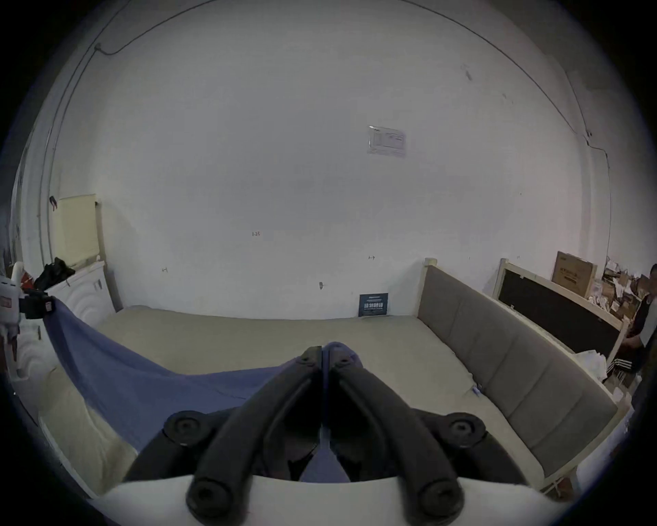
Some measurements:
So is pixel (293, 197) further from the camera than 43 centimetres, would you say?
yes
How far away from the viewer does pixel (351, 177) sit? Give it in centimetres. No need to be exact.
91 centimetres
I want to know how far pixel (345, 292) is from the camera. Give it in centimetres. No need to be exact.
108 centimetres
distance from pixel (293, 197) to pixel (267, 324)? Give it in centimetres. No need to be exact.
67 centimetres
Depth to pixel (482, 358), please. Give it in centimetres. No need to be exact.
51 centimetres
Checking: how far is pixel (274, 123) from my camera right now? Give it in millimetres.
789 millimetres
